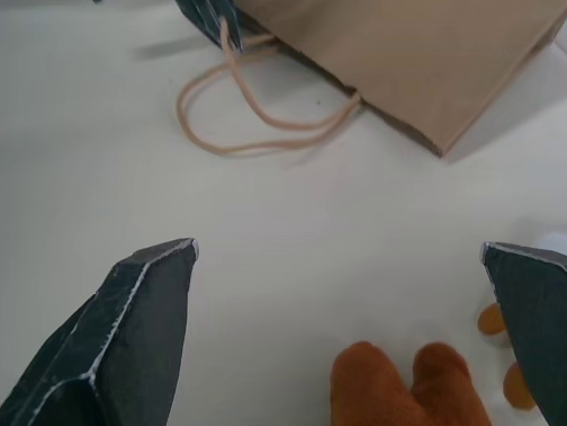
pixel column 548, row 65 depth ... 32cm
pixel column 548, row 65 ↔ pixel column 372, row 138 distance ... 16cm
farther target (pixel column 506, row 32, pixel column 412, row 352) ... pixel column 506, row 32
